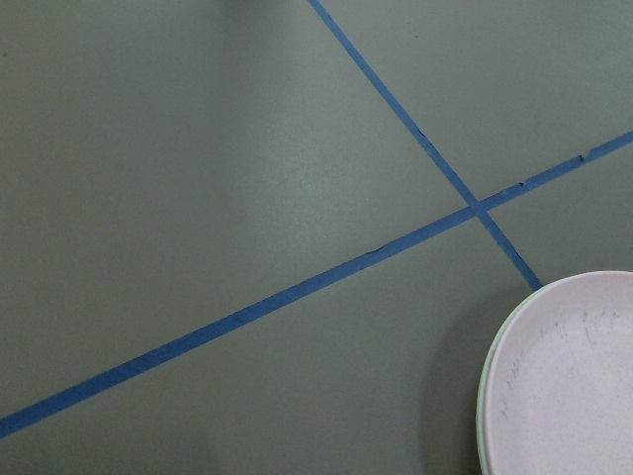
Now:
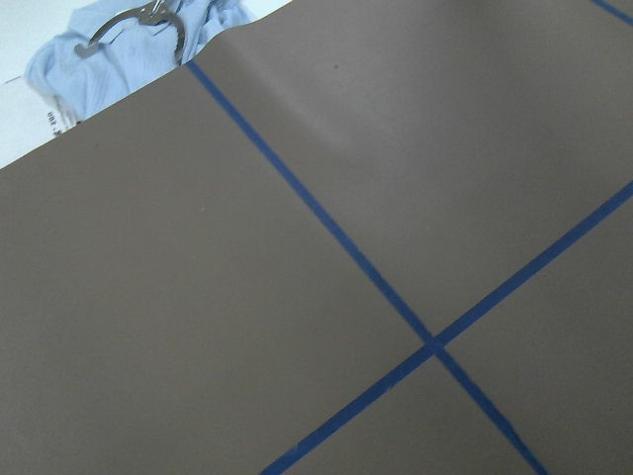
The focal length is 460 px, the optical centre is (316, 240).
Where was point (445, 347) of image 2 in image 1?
out of view
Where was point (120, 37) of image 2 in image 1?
out of view
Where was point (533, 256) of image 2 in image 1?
[103, 367]
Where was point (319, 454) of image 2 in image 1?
out of view
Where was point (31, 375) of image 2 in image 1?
out of view
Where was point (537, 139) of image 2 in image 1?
[195, 206]
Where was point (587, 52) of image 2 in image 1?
[309, 117]
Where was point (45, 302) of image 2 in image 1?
out of view
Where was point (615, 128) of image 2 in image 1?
[298, 215]
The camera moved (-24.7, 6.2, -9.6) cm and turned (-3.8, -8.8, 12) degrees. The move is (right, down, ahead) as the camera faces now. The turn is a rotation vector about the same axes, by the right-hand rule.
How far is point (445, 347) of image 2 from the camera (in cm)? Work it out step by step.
In image 1: out of view, so can't triangulate
Depth by eye ≈ 36.1 cm
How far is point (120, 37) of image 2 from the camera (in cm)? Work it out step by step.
In image 1: out of view, so can't triangulate
Depth by eye ≈ 63.7 cm
